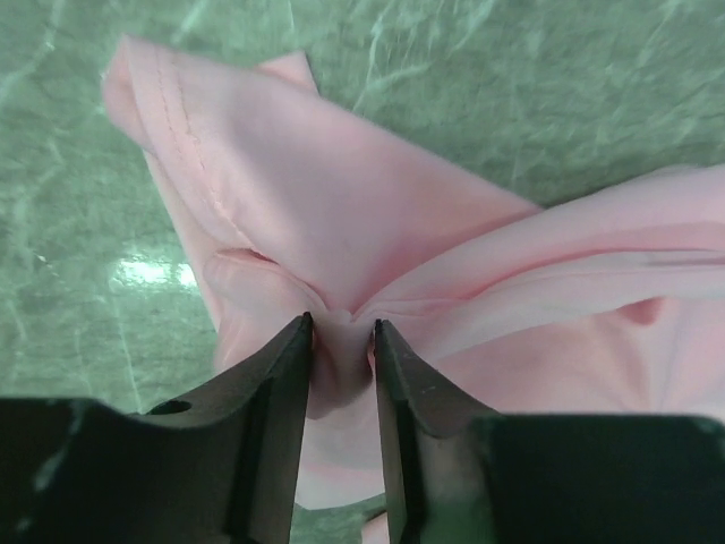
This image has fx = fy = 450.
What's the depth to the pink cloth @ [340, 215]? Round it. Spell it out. Twenty centimetres
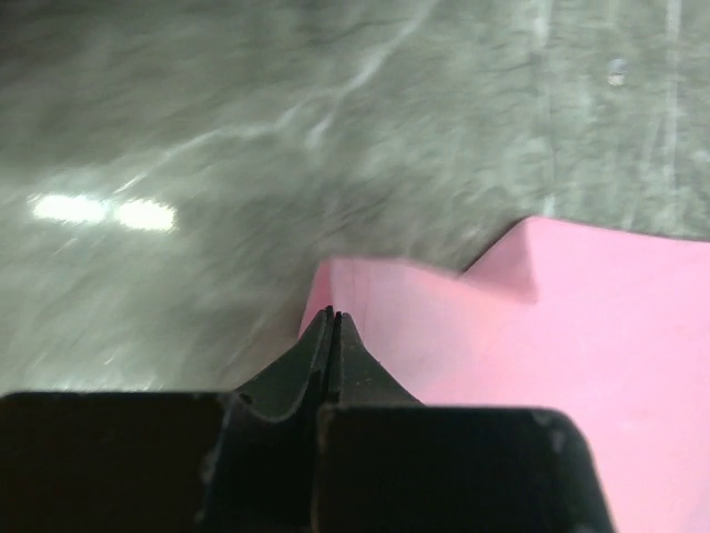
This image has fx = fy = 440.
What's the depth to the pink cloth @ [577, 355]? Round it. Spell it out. Twenty-seven centimetres
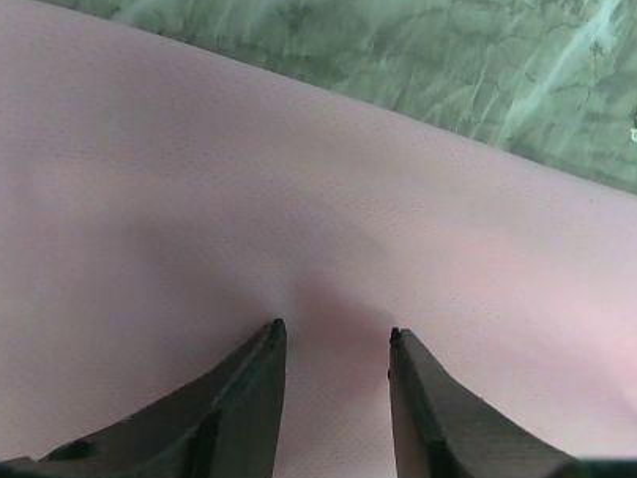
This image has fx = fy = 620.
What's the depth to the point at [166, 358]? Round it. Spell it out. Fourteen centimetres
